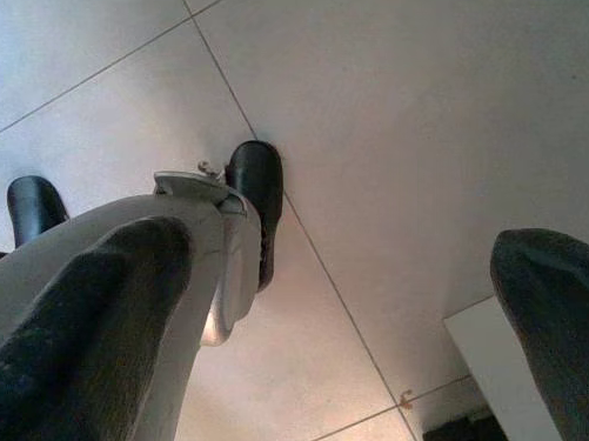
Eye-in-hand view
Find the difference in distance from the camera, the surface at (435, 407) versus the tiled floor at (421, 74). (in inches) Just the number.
3.4

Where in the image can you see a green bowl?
Green bowl not visible.

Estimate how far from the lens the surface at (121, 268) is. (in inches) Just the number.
3.0

